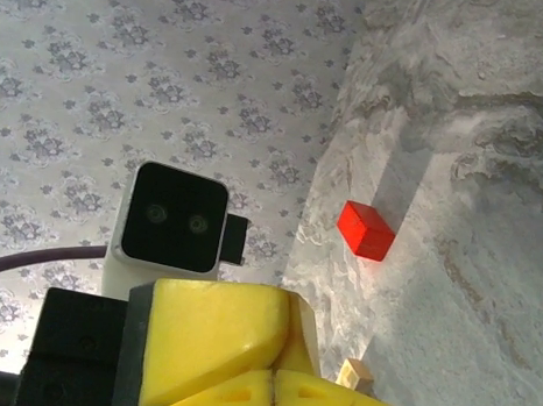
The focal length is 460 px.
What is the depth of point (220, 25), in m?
0.627
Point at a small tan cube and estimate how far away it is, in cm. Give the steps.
Position in the image: (355, 376)
Edges: (340, 369), (373, 381)
Size in pixels = sqrt((373 - 340)**2 + (381 - 369)**2) = 35 px
True size ~ 3.1 cm
Distance from the camera = focal length * true size / size in pixels = 460 * 3.1 / 35 = 40.7 cm
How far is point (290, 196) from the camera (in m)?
0.681
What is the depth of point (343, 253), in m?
0.492
